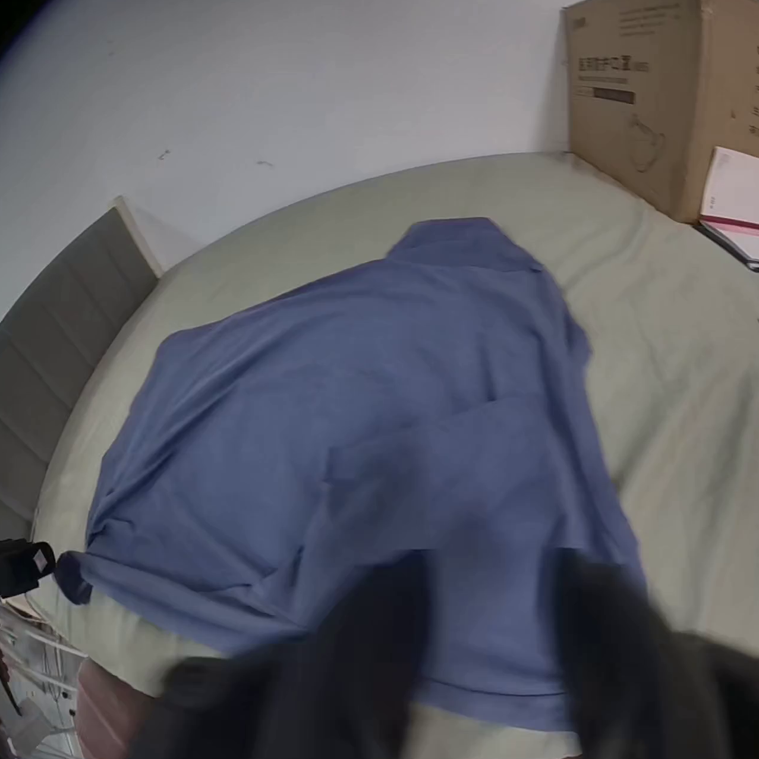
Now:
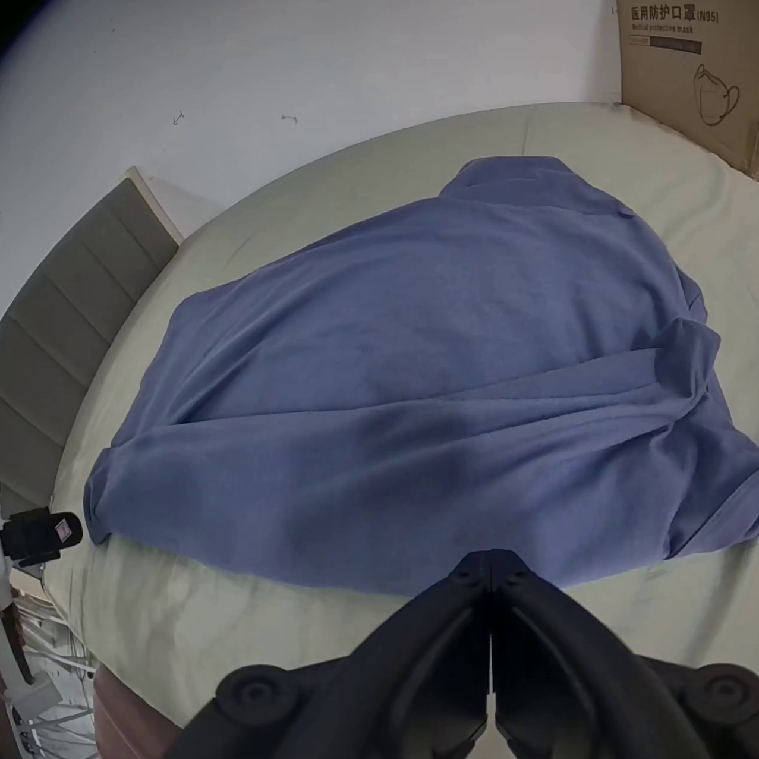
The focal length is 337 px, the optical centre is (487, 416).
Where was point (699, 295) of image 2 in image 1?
[584, 337]
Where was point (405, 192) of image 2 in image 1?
[361, 248]
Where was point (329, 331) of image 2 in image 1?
[293, 373]
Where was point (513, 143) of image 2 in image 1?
[460, 199]
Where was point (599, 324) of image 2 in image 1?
[496, 366]
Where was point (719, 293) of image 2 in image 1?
[608, 332]
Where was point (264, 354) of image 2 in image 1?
[241, 389]
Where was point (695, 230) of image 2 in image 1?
[599, 277]
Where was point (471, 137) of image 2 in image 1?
[425, 191]
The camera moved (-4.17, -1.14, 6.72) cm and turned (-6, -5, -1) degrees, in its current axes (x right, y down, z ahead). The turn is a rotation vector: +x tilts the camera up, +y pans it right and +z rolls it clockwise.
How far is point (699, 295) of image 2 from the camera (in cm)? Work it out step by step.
Same point in image 1: (584, 337)
Lens distortion: too large to triangulate
Estimated depth: about 21.7 cm
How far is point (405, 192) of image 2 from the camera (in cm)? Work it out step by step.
Same point in image 1: (361, 248)
Lens distortion: too large to triangulate
Estimated depth: about 38.9 cm
